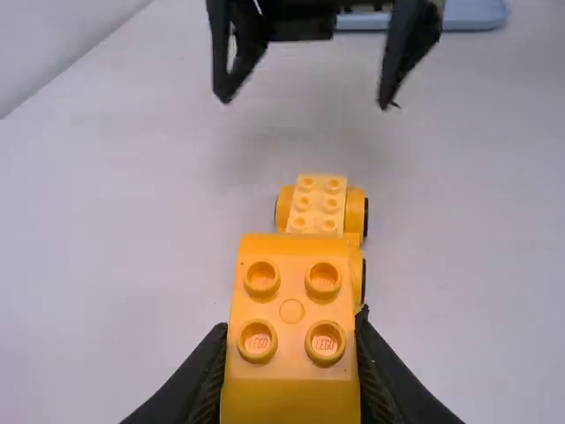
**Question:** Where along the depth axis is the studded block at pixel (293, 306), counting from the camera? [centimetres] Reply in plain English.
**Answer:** The studded block at pixel (293, 306) sits about 9.0cm away.

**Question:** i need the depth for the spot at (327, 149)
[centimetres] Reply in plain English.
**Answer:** That's 30.1cm.

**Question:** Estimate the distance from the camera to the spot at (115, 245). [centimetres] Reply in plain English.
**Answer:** Around 25.1cm.

